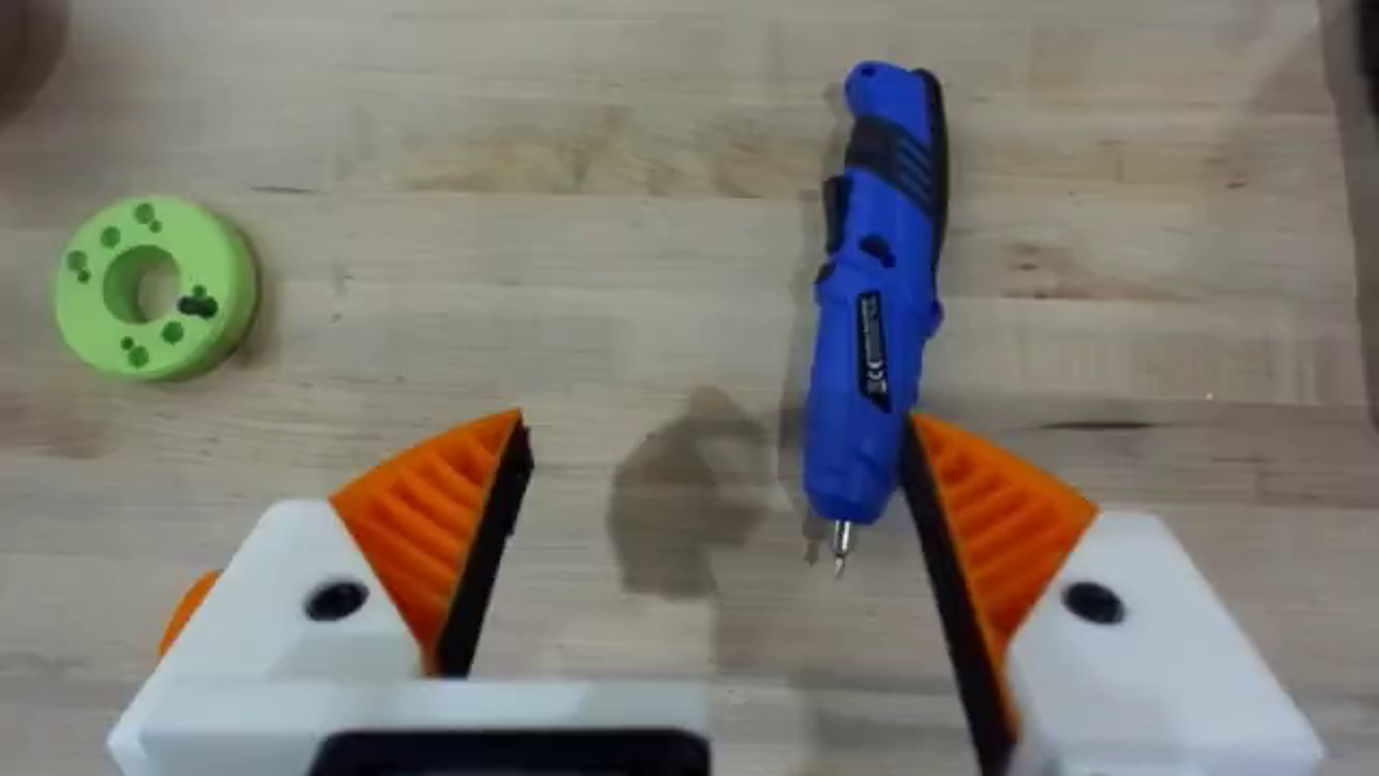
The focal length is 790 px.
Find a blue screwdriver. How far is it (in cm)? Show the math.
Pixel: (888, 192)
Edge pixels: (860, 524), (896, 68)
Apparent size = √((896 - 860)² + (524 - 68)²) = 457 px
True size ≈ 20.0 cm
Distance = focal length × true size / apparent size = 790 × 20.0 / 457 = 34.6 cm
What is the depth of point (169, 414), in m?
0.382
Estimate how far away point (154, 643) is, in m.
0.371
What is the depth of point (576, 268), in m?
0.381
